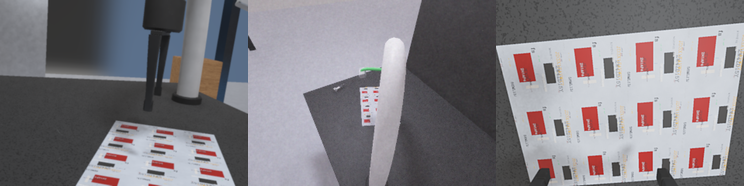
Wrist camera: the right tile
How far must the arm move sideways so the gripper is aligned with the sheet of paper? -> Right by 1.2 inches
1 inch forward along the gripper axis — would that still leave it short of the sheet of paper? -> Yes
